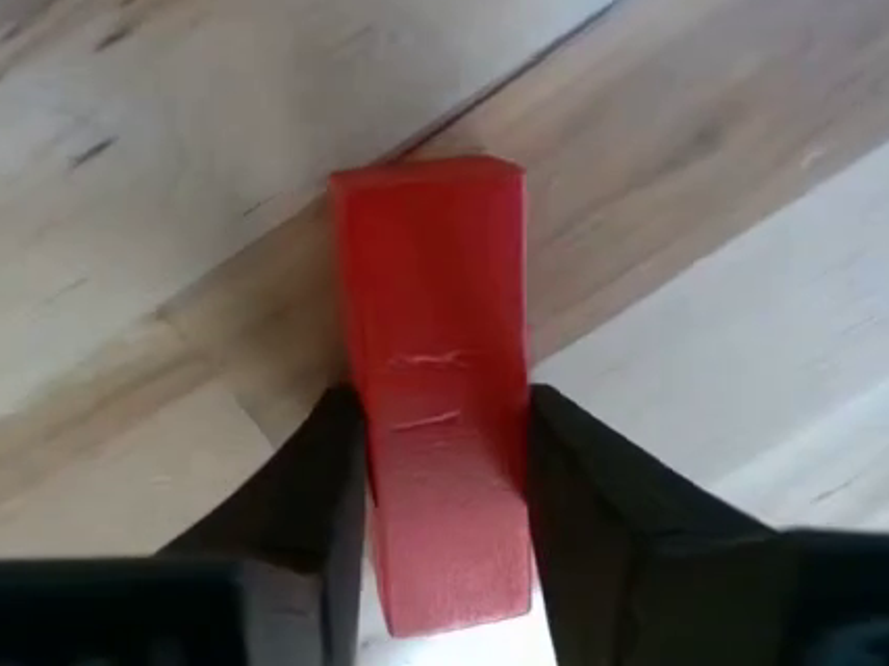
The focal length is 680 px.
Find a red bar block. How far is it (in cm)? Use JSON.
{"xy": [432, 213], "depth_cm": 8.5}
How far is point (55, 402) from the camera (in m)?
0.098
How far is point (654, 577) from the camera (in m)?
0.056
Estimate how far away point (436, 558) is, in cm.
10.2
